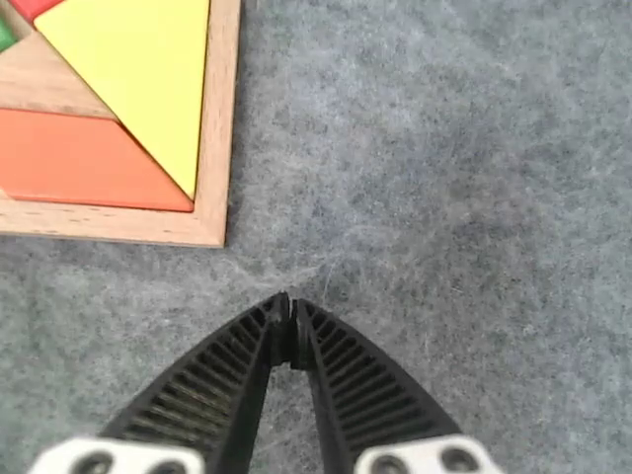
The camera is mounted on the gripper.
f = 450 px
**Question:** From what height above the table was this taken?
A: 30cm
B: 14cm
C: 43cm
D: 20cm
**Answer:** B

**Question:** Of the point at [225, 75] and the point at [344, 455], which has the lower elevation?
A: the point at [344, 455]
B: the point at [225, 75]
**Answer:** B

